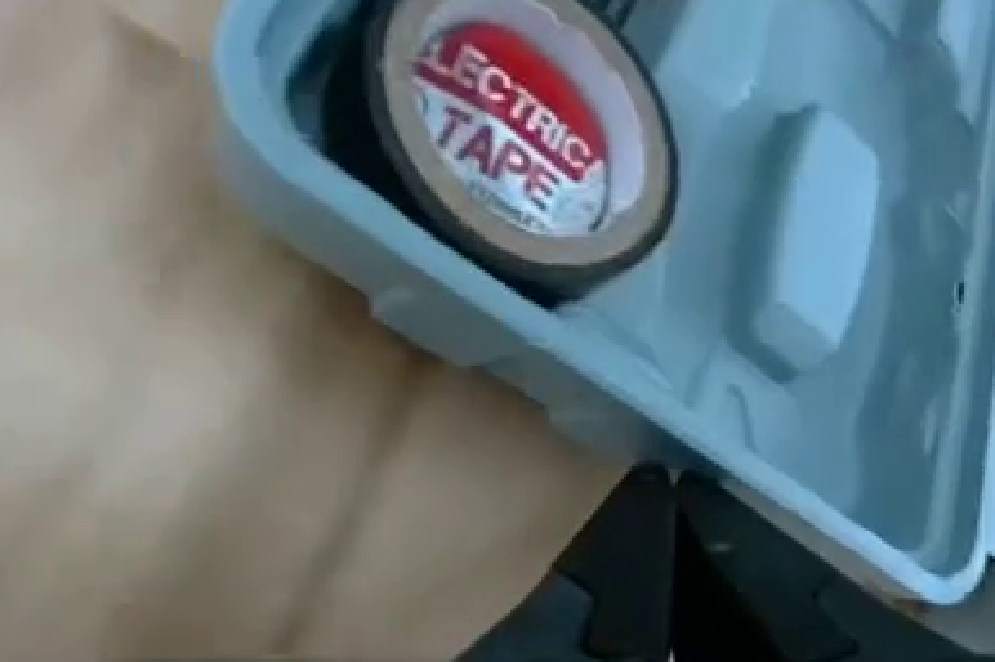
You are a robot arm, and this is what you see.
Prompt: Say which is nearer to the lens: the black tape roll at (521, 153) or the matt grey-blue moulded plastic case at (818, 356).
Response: the black tape roll

